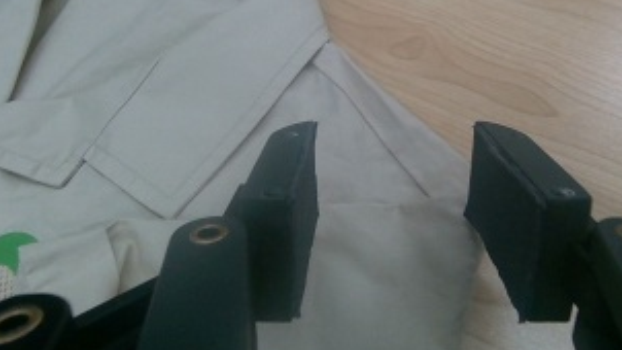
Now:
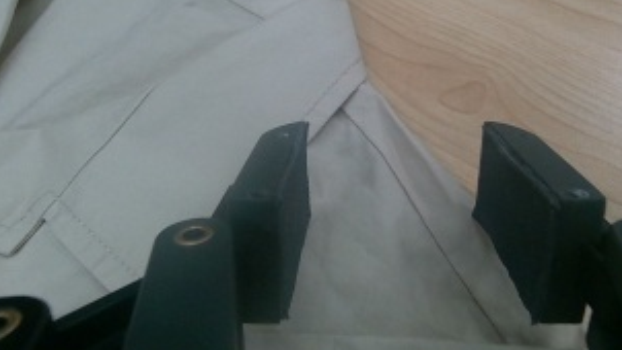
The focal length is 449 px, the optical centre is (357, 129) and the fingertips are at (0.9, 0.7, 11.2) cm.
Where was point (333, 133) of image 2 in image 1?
[305, 80]
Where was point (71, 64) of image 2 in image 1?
[90, 48]
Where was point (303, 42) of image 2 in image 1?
[277, 14]
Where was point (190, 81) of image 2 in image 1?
[189, 50]
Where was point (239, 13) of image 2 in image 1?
out of view
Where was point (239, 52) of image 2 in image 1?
[227, 25]
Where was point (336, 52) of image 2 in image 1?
[304, 20]
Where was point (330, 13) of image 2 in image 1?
out of view
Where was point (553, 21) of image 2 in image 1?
out of view
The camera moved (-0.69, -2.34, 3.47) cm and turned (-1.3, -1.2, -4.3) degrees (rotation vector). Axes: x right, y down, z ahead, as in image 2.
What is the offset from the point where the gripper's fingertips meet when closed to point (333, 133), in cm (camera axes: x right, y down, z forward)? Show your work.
In image 1: (305, 80)
Lens distortion: small
Corrected for the turn = (305, 80) rotated by (1.3, 1.2, 4.3) degrees = (319, 66)
Disparity in y = 66 - 133 = -67 px
Pixels from centre = 66 - 129 = -63 px
Depth = (focal length × move down - pixels from centre × move ahead) / disparity = (449 × (-2.34) - (-63) × 3.47) / (-67) = (-1050.66 - (-218.61)) / (-67) = -832.05 / (-67) = 12.4 cm
Right of the camera = (x - centre x) × depth / focal length = (333 - 357) × 12.4 / 449 = -0.7 cm
Down from the camera = (y - centre y) × depth / focal length = (133 - 129) × 12.4 / 449 = 0.1 cm
Offset = (right, down, depth) - fingertips = (-0.7, 0.1, 12.4) - (0.9, 0.7, 11.2) = (-1.6, -0.6, 1.2) cm
Between the fingers? maybe
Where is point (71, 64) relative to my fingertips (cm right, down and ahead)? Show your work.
In image 1: (90, 48)
Lens distortion: small
Corrected for the turn = (90, 48) rotated by (1.3, 1.2, 4.3) degrees = (108, 19)
Disparity in y = 19 - 64 = -45 px
Pixels from centre = 19 - 129 = -110 px
Depth = (focal length × move down - pixels from centre × move ahead) / disparity = (449 × (-2.34) - (-110) × 3.47) / (-45) = (-1050.66 - (-381.7)) / (-45) = -668.96 / (-45) = 14.9 cm
Right of the camera = (x - centre x) × depth / focal length = (71 - 357) × 14.9 / 449 = -9.5 cm
Down from the camera = (y - centre y) × depth / focal length = (64 - 129) × 14.9 / 449 = -2.2 cm
Offset = (right, down, depth) - fingertips = (-9.5, -2.2, 14.9) - (0.9, 0.7, 11.2) = (-10.4, -2.9, 3.7) cm
Between the fingers? no
